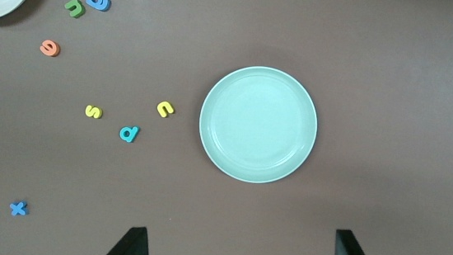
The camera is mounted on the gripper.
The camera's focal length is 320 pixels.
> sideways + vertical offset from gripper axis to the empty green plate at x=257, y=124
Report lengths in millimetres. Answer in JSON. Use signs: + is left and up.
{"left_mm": 0, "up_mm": 7}
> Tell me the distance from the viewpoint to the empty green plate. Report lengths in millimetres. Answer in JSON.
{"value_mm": 560}
